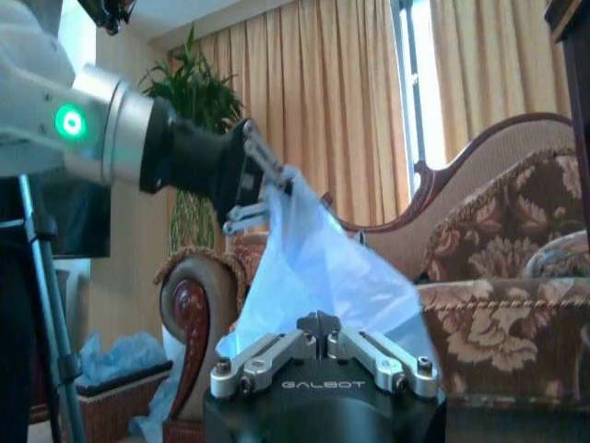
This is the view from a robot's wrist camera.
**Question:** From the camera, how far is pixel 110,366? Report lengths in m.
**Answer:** About 1.42 metres.

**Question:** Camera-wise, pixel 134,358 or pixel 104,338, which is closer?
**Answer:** Pixel 134,358.

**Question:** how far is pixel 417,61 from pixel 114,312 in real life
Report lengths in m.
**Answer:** About 2.77 metres.

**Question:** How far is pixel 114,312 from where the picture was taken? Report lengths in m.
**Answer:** About 2.27 metres.

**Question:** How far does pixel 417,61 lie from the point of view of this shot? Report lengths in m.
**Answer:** About 2.37 metres.

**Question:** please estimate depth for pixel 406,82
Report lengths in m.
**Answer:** About 2.39 metres.

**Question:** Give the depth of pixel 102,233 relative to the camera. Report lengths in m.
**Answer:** About 2.10 metres.

